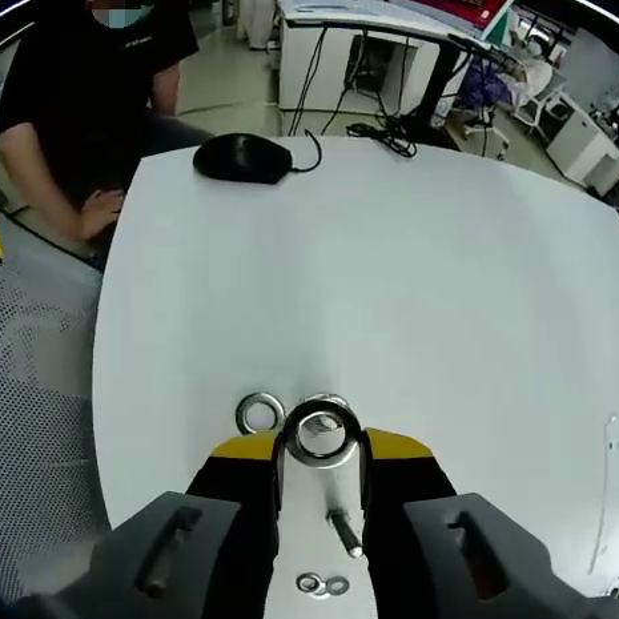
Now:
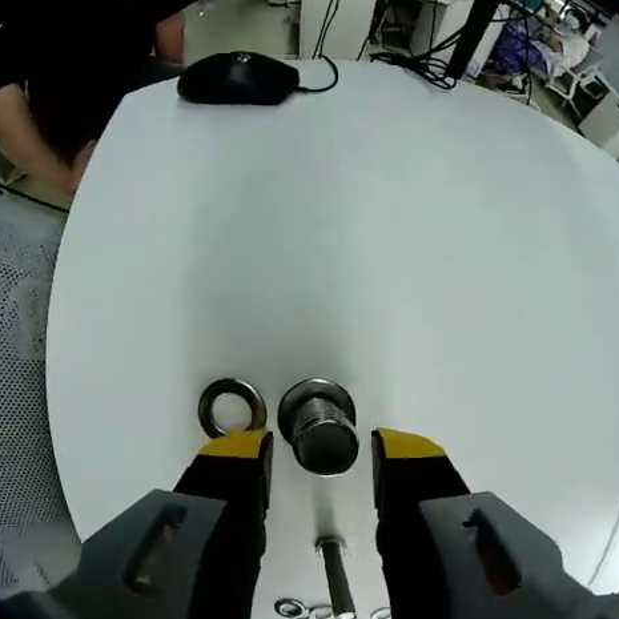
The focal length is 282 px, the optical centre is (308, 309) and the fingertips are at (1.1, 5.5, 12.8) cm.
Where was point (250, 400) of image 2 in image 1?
[274, 408]
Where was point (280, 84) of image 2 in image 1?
[275, 164]
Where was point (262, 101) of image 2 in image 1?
[263, 180]
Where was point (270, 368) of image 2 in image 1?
[287, 384]
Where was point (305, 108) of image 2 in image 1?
[298, 185]
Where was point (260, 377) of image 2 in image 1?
[280, 391]
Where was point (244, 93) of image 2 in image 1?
[247, 173]
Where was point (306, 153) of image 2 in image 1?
[300, 226]
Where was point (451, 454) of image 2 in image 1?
[437, 455]
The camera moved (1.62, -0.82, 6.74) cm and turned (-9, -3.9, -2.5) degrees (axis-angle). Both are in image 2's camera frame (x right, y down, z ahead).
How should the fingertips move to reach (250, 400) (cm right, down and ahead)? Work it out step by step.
Same point in image 1: (274, 408)
Lens distortion: small
Corrected for the turn = (274, 408) rotated by (9, 3.9, 2.5) degrees = (291, 359)
Parallax in x = 291 - 250 = 41 px
Pixels from centre = 291 - 308 = -17 px
Depth = (focal length * move right - pixels from centre * move ahead) / parallax = (282 * 1.62 - (-17) * 6.74) / 41 = (456.84 - (-114.58)) / 41 = 571.42 / 41 = 13.9 cm
Right of the camera: about -3.0 cm
Down from the camera: about 4.8 cm
Offset = (right, down, depth) - fingertips = (-3.0, 4.8, 13.9) - (1.1, 5.5, 12.8) = (-4.1, -0.7, 1.1) cm
Between the fingers? maybe
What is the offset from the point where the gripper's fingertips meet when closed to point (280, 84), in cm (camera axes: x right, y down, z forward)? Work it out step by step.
Same point in image 1: (275, 164)
Lens distortion: too large to triangulate
Estimated depth: about 17.9 cm
Right of the camera: about -2.4 cm
Down from the camera: about -18.8 cm
Offset = (right, down, depth) - fingertips = (-2.4, -18.8, 17.9) - (1.1, 5.5, 12.8) = (-3.5, -24.3, 5.1) cm
Between the fingers? no
